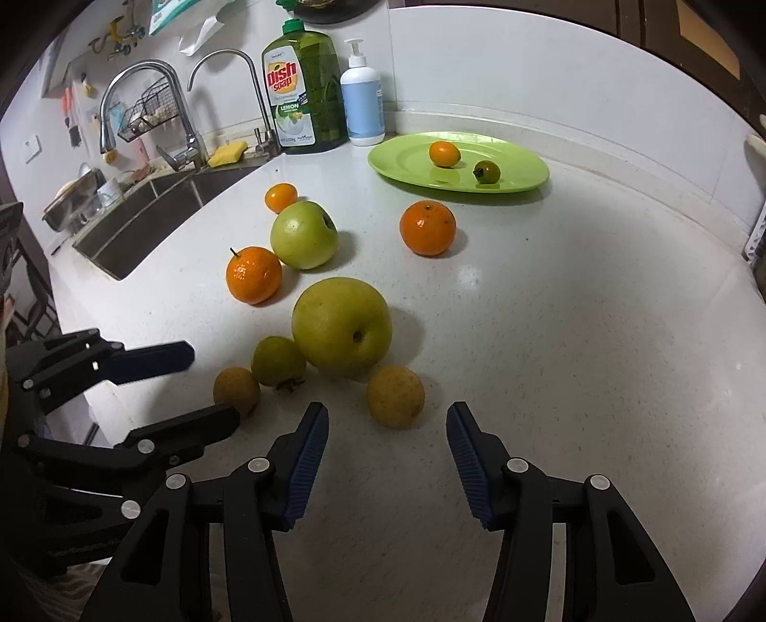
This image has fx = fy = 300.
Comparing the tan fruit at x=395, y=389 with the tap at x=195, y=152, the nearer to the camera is the tan fruit.
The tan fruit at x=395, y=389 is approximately 27mm in width.
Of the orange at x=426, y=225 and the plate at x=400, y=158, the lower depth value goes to the orange.
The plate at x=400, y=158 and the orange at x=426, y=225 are 203mm apart.
